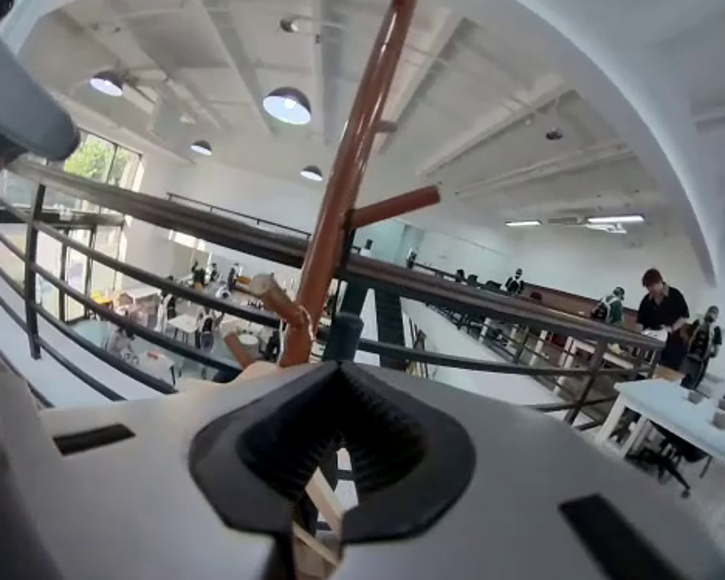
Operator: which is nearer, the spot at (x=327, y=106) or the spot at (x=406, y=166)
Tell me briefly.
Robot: The spot at (x=327, y=106), it seems.
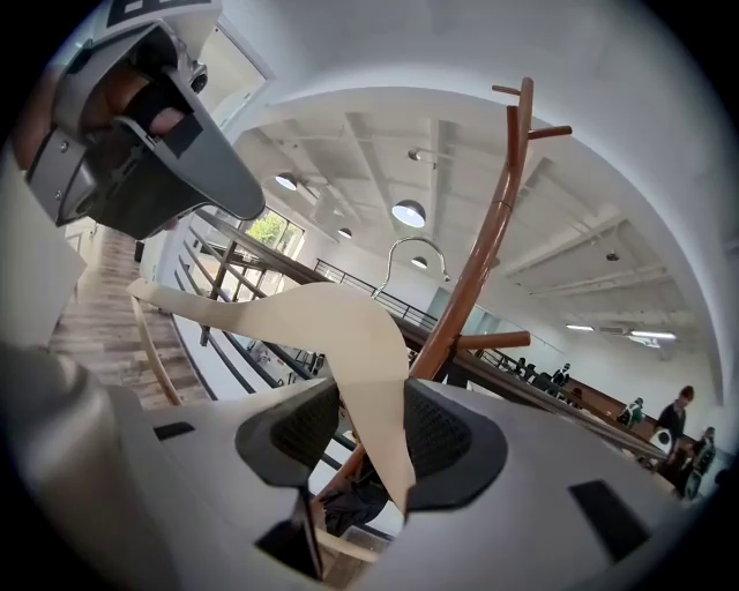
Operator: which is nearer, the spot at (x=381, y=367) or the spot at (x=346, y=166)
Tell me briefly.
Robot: The spot at (x=381, y=367), it seems.
